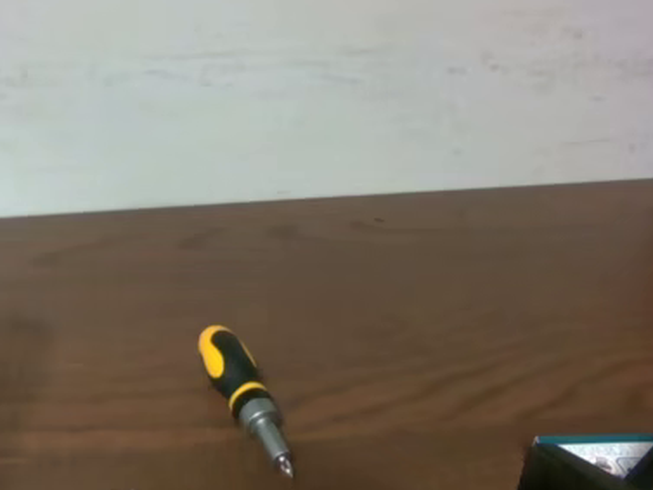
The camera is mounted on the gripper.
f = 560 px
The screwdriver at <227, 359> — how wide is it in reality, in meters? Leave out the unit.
0.025
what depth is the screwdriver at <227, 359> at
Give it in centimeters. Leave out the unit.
35.1
